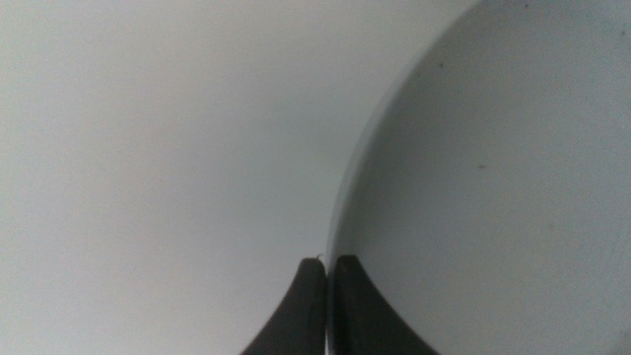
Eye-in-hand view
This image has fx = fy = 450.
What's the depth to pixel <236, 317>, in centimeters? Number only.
25.1
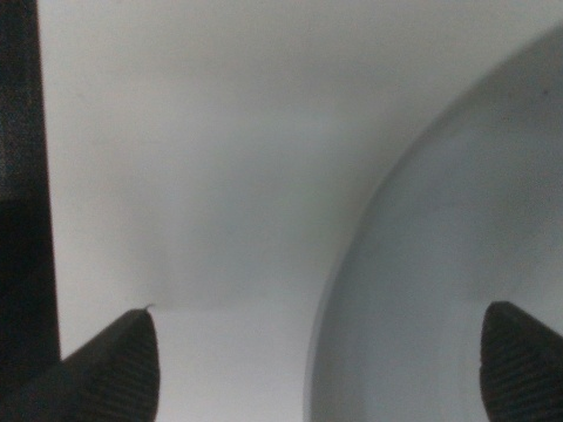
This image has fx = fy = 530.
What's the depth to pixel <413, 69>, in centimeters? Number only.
12.6
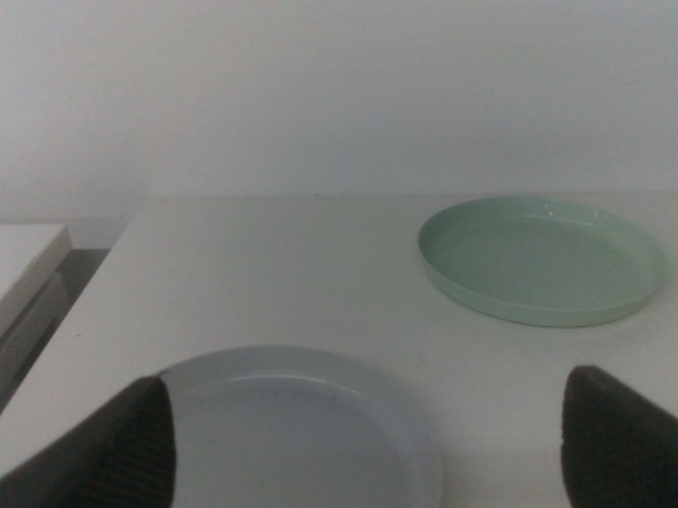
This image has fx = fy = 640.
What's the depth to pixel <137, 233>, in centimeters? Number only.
58.0
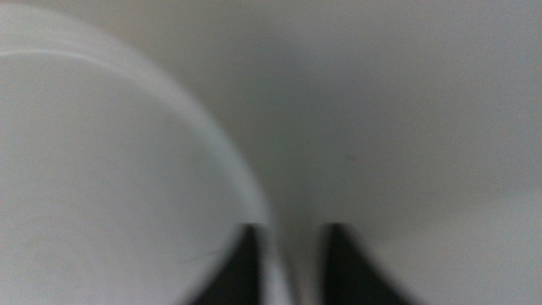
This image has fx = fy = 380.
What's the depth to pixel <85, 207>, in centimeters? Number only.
12.8
